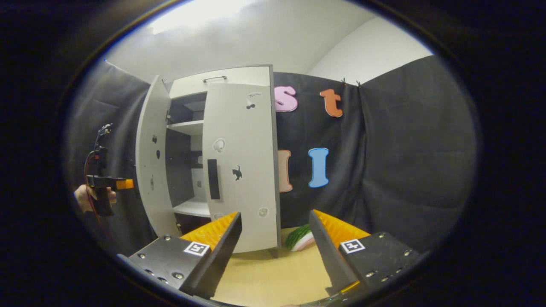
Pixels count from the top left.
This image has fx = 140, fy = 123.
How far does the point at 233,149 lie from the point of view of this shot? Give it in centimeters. about 47.0 centimeters
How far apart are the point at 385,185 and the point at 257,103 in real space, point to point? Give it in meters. about 1.031 meters
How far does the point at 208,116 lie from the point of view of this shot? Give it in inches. about 16.9 inches
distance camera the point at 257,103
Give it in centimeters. about 49.9 centimeters
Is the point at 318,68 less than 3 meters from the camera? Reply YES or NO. YES
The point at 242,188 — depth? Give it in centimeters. about 47.9 centimeters
